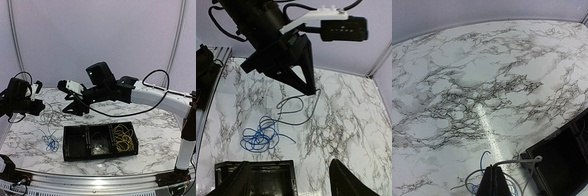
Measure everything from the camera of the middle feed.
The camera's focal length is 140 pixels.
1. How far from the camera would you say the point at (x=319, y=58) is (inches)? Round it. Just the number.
25
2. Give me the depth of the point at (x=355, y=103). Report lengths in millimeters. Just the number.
527
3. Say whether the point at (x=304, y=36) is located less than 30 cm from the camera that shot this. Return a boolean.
true
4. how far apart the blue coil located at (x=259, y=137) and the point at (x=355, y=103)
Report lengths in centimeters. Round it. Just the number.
39
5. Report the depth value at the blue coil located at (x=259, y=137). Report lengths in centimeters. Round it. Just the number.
37
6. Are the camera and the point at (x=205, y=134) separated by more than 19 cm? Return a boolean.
true
